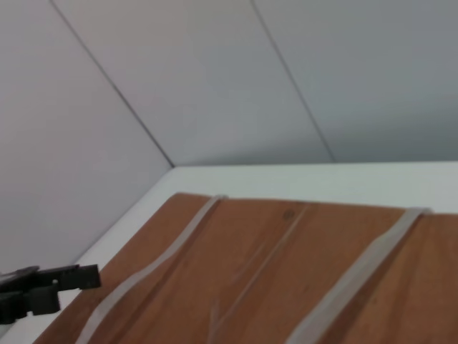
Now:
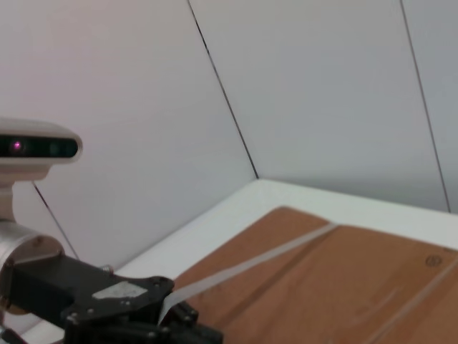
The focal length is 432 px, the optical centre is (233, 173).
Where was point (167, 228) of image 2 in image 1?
[91, 236]
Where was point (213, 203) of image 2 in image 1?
[133, 201]
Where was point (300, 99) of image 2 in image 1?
[187, 88]
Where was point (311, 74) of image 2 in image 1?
[190, 63]
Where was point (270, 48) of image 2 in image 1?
[148, 45]
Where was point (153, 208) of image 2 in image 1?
[72, 221]
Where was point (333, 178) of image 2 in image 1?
[235, 154]
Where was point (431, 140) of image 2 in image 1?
[304, 104]
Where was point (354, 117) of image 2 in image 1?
[237, 96]
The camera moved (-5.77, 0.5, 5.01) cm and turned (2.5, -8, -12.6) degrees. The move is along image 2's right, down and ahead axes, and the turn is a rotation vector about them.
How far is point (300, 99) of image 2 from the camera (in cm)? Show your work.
Same point in image 1: (187, 88)
Lens distortion: small
Corrected for the turn = (187, 88) rotated by (-2.5, 8, 12.6) degrees = (265, 106)
Disparity in x = 265 − 300 = -35 px
Pixels from centre = 265 − 233 = 32 px
Depth = (focal length × move right − pixels from centre × move ahead) ÷ disparity = (432 × (-5.77) − 32 × 5.01) ÷ (-35) = (-2492.64 − 160.32) ÷ (-35) = -2652.96 ÷ (-35) = 75.8 cm
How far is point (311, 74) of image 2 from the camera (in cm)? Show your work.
Same point in image 1: (190, 63)
Lens distortion: small
Corrected for the turn = (190, 63) rotated by (-2.5, 8, 12.6) degrees = (273, 83)
Disparity in x = 273 − 311 = -38 px
Pixels from centre = 273 − 233 = 40 px
Depth = (focal length × move right − pixels from centre × move ahead) ÷ disparity = (432 × (-5.77) − 40 × 5.01) ÷ (-38) = (-2492.64 − 200.4) ÷ (-38) = -2693.04 ÷ (-38) = 70.9 cm
